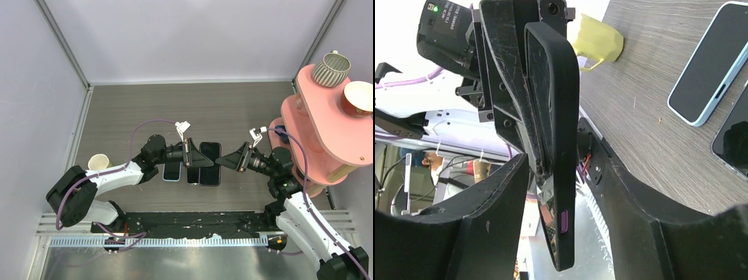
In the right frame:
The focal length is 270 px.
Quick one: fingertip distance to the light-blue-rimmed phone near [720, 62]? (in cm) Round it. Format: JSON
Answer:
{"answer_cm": 27}
